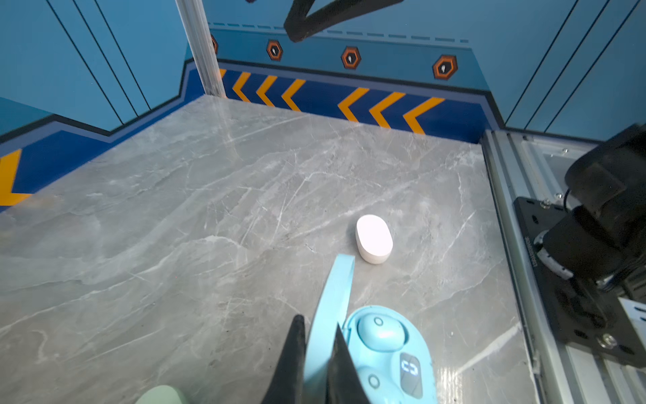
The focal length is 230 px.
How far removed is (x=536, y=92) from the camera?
1.412 ft

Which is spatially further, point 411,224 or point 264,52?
point 264,52

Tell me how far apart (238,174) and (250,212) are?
94 mm

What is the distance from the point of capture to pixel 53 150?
405 mm

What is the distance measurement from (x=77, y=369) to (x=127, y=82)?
0.509m

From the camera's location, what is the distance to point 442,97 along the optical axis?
492 millimetres

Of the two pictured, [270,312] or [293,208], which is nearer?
[270,312]

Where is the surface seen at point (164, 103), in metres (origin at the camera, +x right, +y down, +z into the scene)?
(-0.383, -0.225, 0.578)

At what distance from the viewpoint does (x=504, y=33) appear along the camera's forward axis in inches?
15.67

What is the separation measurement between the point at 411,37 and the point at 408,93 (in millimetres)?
102

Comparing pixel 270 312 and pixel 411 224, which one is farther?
pixel 411 224

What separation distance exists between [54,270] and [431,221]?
49.7cm

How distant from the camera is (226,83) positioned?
26.66 inches

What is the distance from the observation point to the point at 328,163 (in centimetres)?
42.1

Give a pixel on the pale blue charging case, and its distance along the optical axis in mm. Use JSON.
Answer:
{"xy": [419, 344], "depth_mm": 104}

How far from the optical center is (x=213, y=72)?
2.128ft

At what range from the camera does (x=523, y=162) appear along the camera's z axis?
420 mm

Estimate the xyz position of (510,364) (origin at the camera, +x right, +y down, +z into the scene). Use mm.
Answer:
(184, 147, 212)
